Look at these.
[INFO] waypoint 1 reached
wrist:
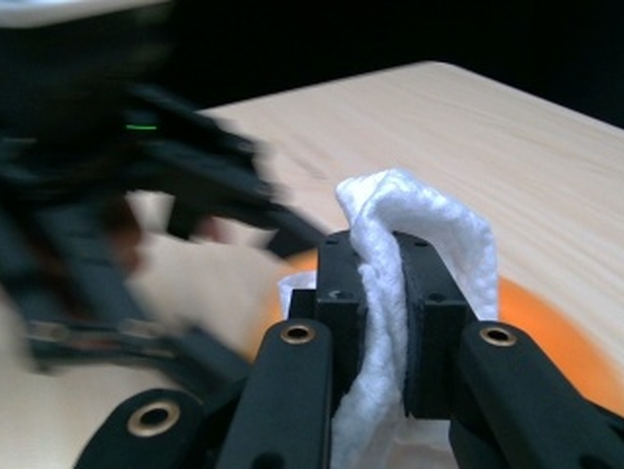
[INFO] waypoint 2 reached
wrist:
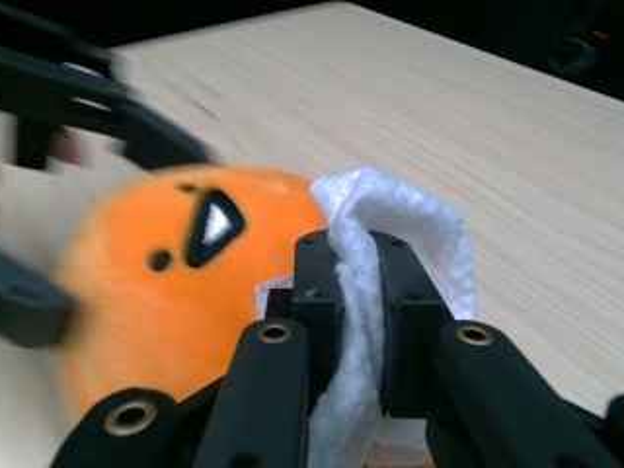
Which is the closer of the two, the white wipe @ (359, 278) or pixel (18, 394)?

the white wipe @ (359, 278)

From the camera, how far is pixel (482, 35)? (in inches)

about 56.9in

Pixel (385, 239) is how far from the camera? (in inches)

about 3.9in

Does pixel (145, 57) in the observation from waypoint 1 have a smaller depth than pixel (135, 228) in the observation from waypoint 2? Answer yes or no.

no

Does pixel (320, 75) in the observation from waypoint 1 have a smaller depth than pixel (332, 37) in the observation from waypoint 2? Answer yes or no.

no

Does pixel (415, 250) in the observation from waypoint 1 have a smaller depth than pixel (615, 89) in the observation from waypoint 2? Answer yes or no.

yes

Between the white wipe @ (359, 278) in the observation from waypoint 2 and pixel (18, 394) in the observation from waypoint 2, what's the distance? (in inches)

about 7.0in

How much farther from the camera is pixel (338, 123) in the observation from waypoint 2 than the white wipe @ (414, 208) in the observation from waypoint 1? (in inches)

10.1in

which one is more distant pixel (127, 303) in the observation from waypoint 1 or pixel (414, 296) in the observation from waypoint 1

pixel (127, 303) in the observation from waypoint 1

